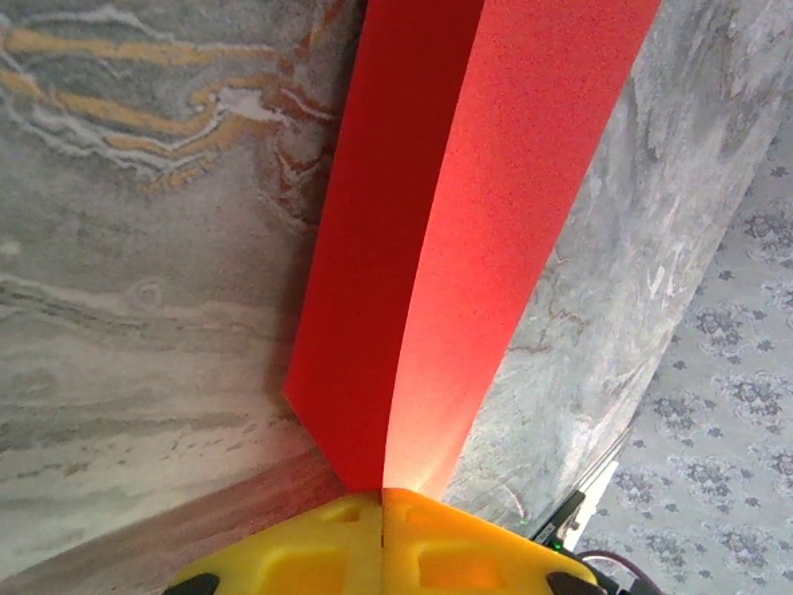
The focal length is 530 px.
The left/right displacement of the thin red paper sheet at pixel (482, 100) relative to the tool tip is fifteen millimetres to the right.
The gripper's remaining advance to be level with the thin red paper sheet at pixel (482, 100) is fourteen millimetres.
